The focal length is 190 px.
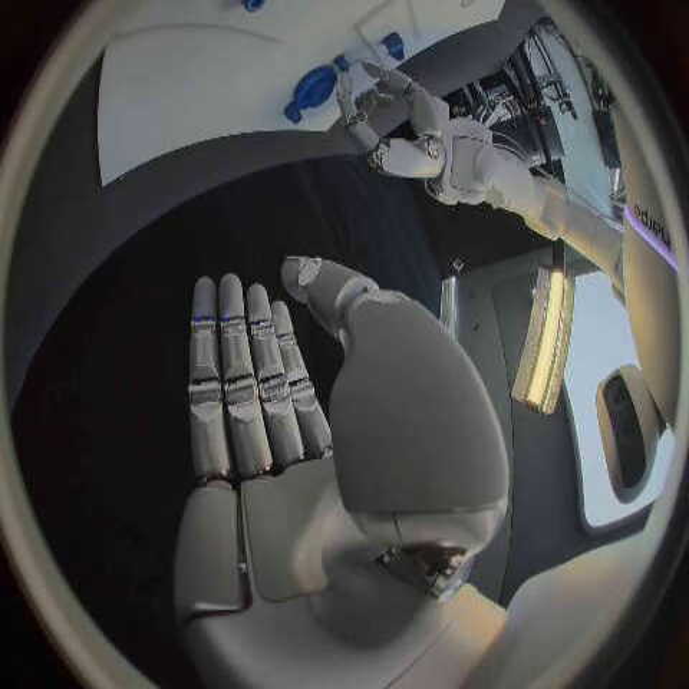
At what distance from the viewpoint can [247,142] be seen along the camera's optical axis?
0.197m

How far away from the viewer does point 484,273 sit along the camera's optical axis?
2307 millimetres

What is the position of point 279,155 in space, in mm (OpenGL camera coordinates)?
(-117, 282, -292)

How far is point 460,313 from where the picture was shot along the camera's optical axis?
7.537 feet

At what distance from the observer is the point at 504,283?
2.016 metres

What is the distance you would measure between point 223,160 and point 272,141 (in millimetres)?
90

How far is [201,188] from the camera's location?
0.204m

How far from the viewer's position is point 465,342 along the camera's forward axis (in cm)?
205.5

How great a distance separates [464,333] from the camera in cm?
212.3

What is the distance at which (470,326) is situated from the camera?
6.929ft

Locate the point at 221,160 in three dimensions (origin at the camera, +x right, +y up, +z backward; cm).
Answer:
(-16.1, 19.7, -18.8)

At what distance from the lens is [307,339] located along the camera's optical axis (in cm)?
70.3

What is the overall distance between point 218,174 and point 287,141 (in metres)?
0.136

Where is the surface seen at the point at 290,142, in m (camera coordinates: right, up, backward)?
(-0.092, 0.294, -0.279)
